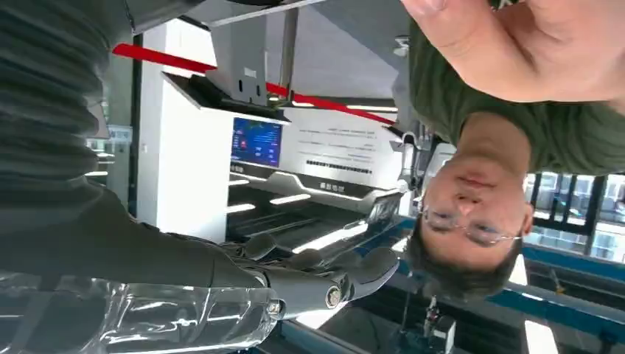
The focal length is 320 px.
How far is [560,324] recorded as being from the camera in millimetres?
3001

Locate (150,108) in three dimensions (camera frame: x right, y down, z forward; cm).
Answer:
(-158.4, -69.5, 308.1)

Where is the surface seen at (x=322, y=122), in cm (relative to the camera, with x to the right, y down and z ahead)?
(17.4, -113.8, 631.9)

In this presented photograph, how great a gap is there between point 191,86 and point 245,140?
5.803 meters

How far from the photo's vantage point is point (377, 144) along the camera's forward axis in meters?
5.918

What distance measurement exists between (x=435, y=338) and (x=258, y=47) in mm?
1744

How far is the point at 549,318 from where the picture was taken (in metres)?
3.069

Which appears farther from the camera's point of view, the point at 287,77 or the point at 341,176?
the point at 341,176

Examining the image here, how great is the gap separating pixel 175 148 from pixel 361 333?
2.428 m

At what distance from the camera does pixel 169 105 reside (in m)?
3.043

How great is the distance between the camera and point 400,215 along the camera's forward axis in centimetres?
524.3

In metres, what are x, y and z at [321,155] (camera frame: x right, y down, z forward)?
(0.159, -0.465, 6.307)

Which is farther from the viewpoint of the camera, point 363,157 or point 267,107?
point 363,157

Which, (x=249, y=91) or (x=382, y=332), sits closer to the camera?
(x=249, y=91)

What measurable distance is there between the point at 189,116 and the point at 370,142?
3608 millimetres

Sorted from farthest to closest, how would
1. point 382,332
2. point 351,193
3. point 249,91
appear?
point 351,193 > point 382,332 > point 249,91

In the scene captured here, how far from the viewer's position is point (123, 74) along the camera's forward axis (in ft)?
10.192

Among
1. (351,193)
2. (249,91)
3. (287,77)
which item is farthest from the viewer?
(351,193)

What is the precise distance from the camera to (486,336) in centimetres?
279.4

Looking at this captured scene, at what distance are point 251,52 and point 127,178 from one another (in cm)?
266.5

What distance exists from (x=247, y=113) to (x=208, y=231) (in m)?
2.640

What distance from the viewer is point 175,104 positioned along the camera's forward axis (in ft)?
10.112

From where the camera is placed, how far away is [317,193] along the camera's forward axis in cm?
613.9
